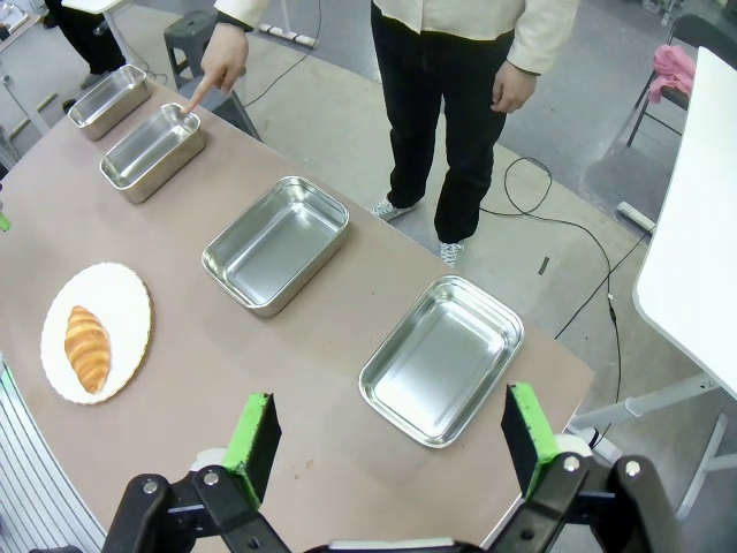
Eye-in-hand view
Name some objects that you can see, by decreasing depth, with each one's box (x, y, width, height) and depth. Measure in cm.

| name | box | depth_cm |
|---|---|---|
| white table | [258, 0, 59, 48] | 224.9 |
| dark gray plastic stool | [164, 9, 52, 80] | 159.9 |
| pink cloth | [649, 45, 47, 58] | 145.1 |
| dark gray plastic stool | [178, 76, 85, 66] | 142.1 |
| rectangular metal container | [68, 65, 83, 76] | 76.7 |
| rectangular metal container | [100, 104, 105, 99] | 67.7 |
| shallow metal tray | [203, 176, 146, 141] | 58.3 |
| white plate | [41, 263, 110, 141] | 55.0 |
| white table | [571, 48, 166, 470] | 53.7 |
| shallow metal tray | [359, 275, 165, 173] | 50.4 |
| croissant | [64, 305, 47, 89] | 48.3 |

